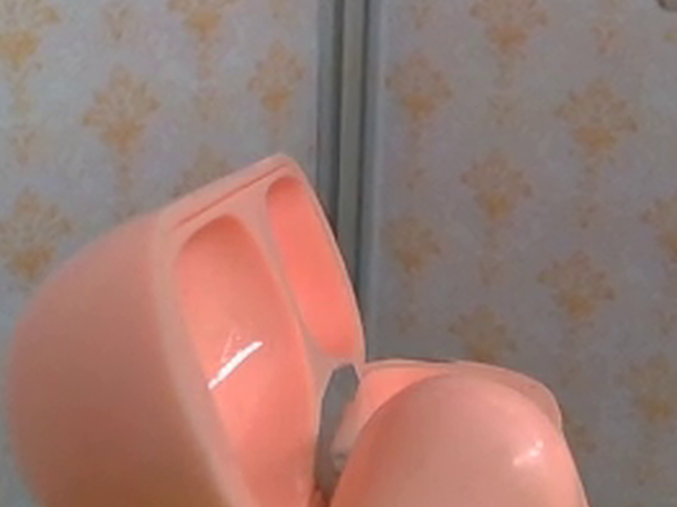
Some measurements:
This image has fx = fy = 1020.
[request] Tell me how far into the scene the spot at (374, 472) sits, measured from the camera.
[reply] Depth: 0.062 m.
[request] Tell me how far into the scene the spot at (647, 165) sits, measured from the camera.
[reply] Depth: 0.661 m.
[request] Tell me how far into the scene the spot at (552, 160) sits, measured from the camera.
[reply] Depth: 0.703 m.
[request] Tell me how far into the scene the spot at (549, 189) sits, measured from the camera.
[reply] Depth: 0.710 m.
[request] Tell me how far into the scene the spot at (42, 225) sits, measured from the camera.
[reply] Depth: 0.601 m.
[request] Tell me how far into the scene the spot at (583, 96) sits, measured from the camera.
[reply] Depth: 0.675 m.
